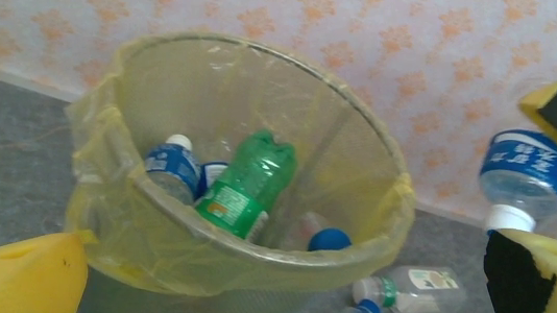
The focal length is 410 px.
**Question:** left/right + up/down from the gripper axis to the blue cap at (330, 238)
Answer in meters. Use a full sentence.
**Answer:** The in-plane displacement from the gripper axis to the blue cap at (330, 238) amounts to 0.035 meters to the right and 0.153 meters down.

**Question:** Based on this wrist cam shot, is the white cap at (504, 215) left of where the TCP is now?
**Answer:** Nope.

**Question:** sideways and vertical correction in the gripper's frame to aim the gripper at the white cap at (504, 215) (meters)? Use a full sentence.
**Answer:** In the gripper's own frame, pointing the fingers straight at the white cap at (504, 215) calls for a shift of 0.171 meters to the right and 0.144 meters down.

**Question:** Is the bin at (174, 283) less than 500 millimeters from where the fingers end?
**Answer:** Yep.

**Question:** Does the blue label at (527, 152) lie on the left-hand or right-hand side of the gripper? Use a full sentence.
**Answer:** In this image, the blue label at (527, 152) sits on the gripper's right.

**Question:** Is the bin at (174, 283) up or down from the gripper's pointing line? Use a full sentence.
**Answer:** In the tool frame, the vertical direction toward the bin at (174, 283) is down.

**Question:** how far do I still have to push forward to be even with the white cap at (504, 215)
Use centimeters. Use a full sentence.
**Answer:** In the gripper's forward direction, the gap from the tips to the white cap at (504, 215) measures 17.7 centimeters.

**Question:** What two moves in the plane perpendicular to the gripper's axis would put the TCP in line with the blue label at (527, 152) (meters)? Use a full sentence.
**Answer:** To center the blue label at (527, 152) on the tool axis, the gripper moves 0.190 meters to the right and 0.103 meters down.

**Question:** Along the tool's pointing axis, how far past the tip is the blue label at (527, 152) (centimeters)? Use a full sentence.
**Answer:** Only counting the approach direction, the blue label at (527, 152) is forward of the fingertip plane by 20.2 centimeters.

